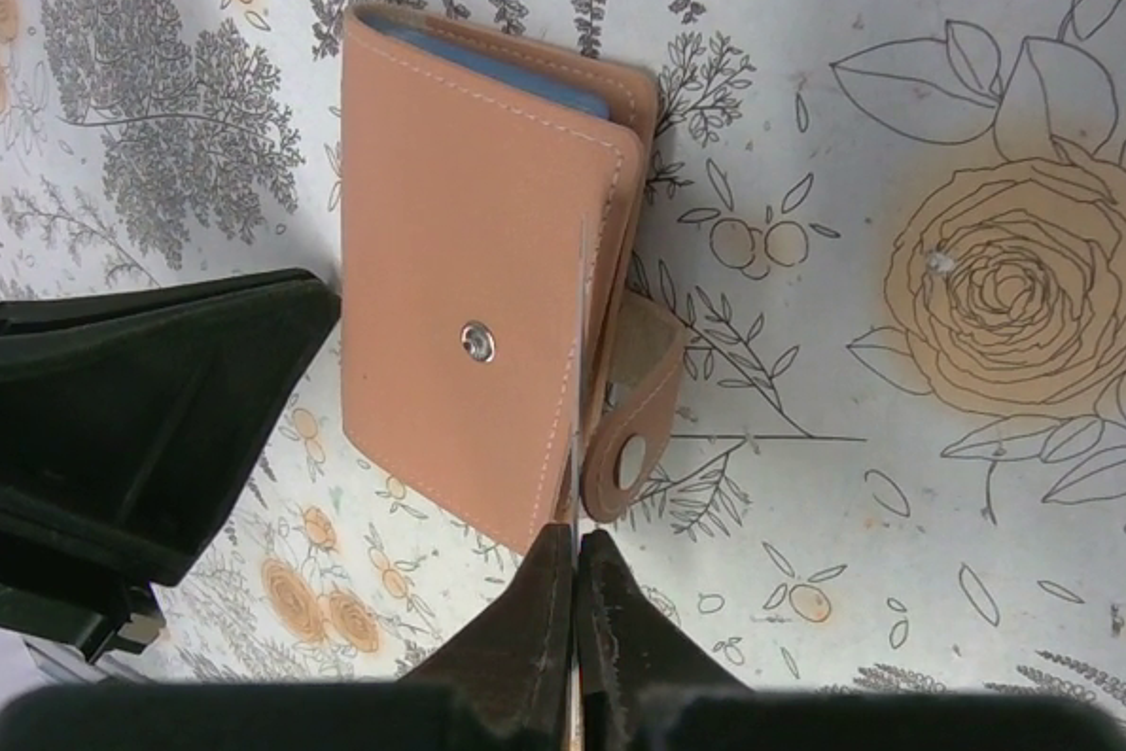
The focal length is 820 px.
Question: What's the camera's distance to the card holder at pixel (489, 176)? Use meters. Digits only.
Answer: 0.155

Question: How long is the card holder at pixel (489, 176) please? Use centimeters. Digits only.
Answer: 11.0

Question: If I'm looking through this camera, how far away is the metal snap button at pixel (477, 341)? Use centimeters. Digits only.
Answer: 17.6

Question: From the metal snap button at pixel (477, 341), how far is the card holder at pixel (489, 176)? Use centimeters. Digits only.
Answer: 3.6

